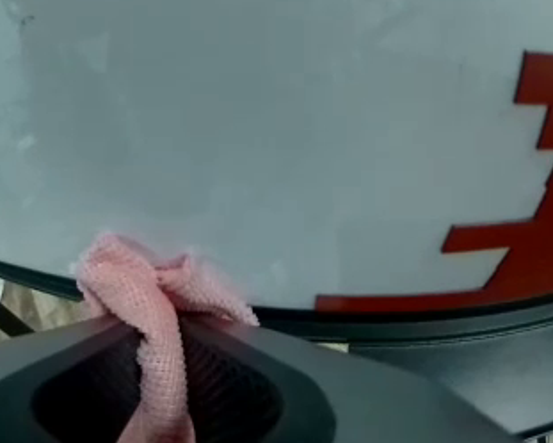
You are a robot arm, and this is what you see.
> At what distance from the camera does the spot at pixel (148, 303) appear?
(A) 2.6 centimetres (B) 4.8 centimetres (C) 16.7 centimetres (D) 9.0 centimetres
D
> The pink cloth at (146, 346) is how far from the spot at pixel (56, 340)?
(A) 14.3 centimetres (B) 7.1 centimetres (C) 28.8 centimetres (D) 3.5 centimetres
D
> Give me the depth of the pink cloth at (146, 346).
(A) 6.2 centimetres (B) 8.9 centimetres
B
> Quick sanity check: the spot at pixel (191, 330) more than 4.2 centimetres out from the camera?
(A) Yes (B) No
A
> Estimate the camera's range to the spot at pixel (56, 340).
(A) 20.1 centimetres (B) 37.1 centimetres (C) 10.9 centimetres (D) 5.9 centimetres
D
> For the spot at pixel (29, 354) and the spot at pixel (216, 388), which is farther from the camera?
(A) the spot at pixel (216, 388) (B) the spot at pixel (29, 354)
A
